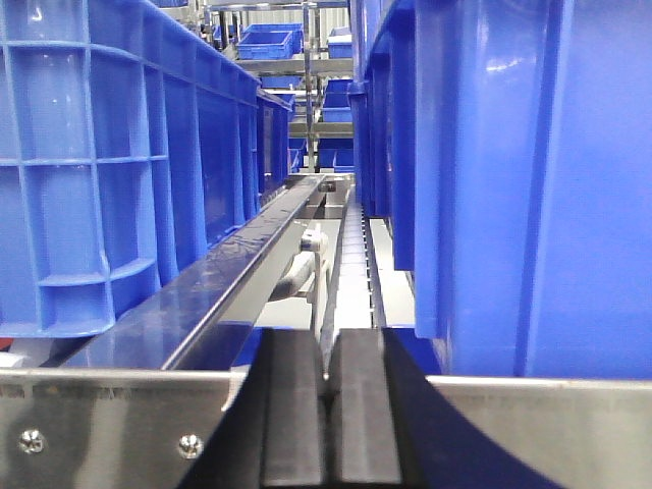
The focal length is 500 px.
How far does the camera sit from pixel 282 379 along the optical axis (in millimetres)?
90

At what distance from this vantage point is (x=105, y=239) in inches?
9.46

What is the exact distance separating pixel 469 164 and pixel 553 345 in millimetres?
78

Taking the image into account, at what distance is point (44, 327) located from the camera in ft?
0.760

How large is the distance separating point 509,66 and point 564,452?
0.438 feet

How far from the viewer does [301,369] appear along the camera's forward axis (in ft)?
0.305

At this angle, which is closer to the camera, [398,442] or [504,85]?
[398,442]

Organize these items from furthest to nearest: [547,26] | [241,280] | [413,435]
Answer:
[241,280], [547,26], [413,435]

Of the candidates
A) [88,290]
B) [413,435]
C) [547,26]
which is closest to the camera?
[413,435]

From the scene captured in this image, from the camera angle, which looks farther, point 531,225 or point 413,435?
point 531,225

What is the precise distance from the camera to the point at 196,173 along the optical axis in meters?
0.355

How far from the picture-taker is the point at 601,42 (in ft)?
0.551

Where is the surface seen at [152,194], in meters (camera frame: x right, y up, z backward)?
(-0.093, 0.019, -0.271)

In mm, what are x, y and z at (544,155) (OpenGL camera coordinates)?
(75, 25, -175)

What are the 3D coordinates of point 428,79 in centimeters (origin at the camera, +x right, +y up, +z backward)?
(3.8, 5.6, -18.9)

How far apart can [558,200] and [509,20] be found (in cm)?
6.3

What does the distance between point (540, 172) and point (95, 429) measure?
16.7cm

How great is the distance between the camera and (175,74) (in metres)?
0.317

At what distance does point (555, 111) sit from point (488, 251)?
5.5cm

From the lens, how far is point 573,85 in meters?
0.160

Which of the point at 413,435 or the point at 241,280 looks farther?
the point at 241,280

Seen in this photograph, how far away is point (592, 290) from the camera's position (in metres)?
0.190

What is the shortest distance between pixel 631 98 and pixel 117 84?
0.220m
